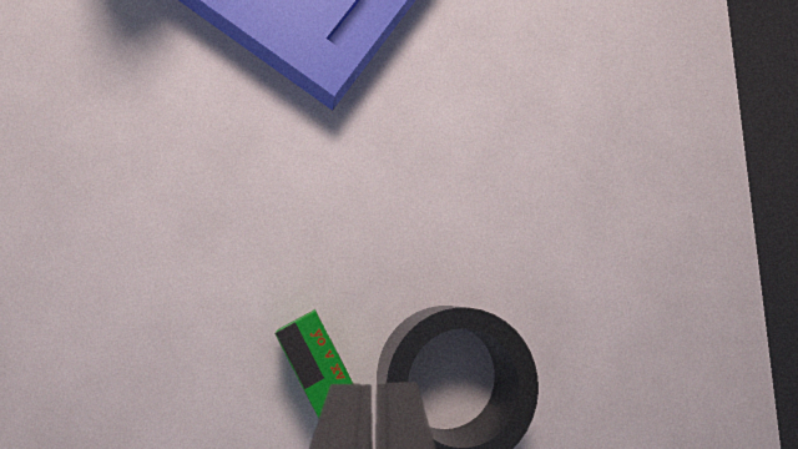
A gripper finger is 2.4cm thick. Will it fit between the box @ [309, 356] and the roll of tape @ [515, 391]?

no

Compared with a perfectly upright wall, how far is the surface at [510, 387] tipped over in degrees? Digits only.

0

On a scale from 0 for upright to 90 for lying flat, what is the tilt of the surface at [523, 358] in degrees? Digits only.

90

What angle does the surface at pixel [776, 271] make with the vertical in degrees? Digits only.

0

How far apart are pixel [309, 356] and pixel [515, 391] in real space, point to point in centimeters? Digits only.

14.0

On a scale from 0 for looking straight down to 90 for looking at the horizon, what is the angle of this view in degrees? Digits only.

12

